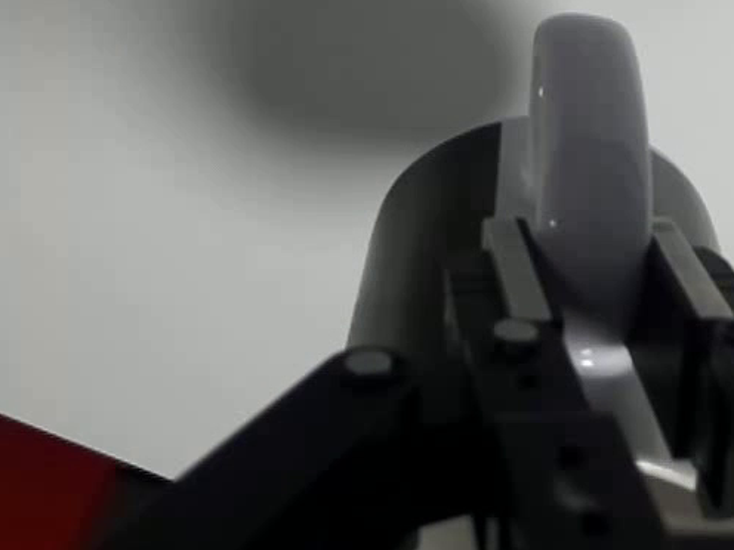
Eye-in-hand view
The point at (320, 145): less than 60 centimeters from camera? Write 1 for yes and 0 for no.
1
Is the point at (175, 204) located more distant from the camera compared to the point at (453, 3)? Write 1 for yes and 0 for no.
1
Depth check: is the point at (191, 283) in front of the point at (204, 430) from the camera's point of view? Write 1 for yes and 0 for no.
1
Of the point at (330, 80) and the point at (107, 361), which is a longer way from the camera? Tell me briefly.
My answer is the point at (107, 361).
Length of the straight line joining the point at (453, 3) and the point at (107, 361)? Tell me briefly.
Straight line: 28 centimeters.
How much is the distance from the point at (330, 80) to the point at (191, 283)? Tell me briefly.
Close to 14 centimeters.
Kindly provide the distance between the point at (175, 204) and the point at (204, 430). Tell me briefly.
It's about 15 centimeters.
